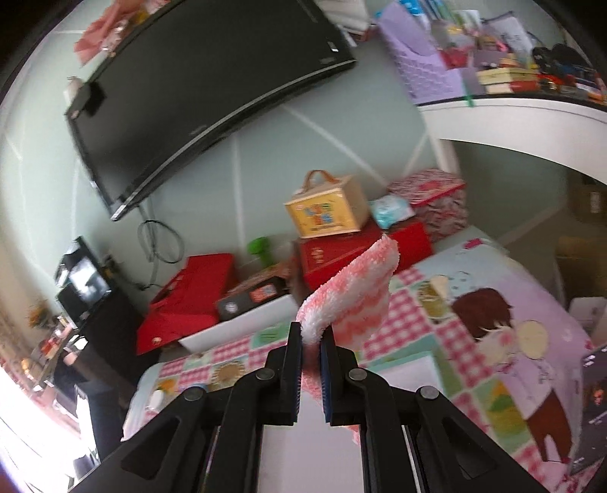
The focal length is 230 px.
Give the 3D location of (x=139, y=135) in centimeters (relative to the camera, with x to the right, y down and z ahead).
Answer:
(-47.3, -37.1, 45.1)

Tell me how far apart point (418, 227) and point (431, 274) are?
15.9 cm

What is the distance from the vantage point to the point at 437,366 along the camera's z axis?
10.80 inches

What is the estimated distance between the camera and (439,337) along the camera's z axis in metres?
0.319

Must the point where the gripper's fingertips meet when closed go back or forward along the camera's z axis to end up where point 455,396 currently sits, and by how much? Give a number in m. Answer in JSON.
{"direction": "forward", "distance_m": 0.101}

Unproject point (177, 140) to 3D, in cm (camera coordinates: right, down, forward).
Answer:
(-34.3, -33.7, 47.9)

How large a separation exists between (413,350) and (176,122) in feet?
2.413

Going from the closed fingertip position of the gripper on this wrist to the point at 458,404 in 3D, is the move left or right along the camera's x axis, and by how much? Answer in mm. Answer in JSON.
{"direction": "right", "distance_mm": 196}

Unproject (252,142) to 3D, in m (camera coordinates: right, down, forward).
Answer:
(-0.175, -0.397, 0.646)

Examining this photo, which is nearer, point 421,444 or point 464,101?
point 421,444

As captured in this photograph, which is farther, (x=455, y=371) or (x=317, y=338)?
(x=455, y=371)

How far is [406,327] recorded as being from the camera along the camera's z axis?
0.369 meters

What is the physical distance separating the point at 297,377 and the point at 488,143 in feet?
1.932

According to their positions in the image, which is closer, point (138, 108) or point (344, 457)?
point (344, 457)

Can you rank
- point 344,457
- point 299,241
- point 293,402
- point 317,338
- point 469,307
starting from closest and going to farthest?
point 293,402, point 317,338, point 344,457, point 469,307, point 299,241

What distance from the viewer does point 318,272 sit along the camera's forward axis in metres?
0.577

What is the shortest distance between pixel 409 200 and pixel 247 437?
646 mm

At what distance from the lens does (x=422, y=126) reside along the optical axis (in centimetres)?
62.1

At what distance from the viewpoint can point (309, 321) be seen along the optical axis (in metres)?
0.112

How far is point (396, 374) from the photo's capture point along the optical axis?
1.002ft

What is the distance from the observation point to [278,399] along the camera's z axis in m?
0.071

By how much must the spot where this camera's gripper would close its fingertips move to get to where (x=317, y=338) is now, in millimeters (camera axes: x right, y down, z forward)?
(4, -2, -19)

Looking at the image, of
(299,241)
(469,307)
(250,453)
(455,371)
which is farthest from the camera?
(299,241)

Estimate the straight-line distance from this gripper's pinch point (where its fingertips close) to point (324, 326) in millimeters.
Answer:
20

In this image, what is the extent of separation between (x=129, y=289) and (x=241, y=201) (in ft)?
2.369

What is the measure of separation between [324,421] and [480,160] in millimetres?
985

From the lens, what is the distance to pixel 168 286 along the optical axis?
74.5 centimetres
